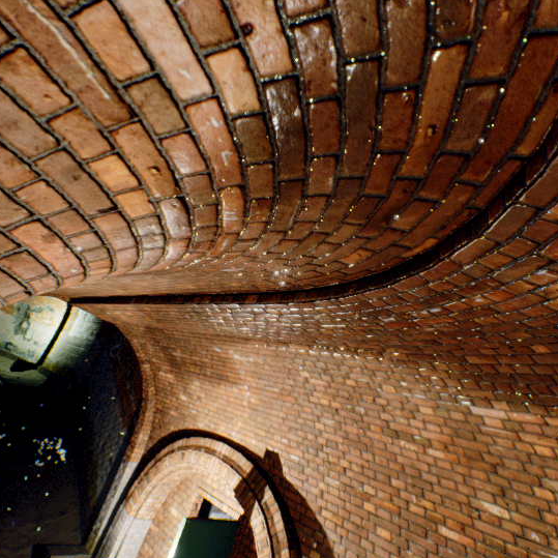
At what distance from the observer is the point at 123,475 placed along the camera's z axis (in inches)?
254

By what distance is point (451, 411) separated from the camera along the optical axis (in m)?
2.75

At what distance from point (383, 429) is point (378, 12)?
3.53m

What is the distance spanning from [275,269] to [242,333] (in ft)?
6.12

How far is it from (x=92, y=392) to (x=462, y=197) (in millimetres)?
11089

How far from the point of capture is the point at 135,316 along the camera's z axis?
4.90 meters

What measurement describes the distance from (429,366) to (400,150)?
7.03 ft

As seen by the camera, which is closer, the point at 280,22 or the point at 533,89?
the point at 280,22

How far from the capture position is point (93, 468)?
7659 mm

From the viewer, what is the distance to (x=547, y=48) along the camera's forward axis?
72 cm

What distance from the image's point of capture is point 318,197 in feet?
3.82

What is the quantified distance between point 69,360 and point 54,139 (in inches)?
545

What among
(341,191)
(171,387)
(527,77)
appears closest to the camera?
(527,77)

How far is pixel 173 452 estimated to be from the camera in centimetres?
574

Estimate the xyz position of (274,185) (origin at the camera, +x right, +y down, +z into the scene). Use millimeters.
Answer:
(-12, -301, 1085)

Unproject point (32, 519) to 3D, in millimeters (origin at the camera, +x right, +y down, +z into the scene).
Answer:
(-4878, 4767, 6495)

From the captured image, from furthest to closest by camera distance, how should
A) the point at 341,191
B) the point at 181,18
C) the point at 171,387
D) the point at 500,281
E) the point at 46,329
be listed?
the point at 46,329
the point at 171,387
the point at 500,281
the point at 341,191
the point at 181,18

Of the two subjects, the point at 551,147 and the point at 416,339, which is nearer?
the point at 551,147

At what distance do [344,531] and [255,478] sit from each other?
1.37 metres

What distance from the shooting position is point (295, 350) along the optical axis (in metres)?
3.65

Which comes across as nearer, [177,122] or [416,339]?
[177,122]

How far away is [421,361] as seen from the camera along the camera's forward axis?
2.63m

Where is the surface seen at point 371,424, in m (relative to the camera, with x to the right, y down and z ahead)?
(0.99, 1.56, 3.48)
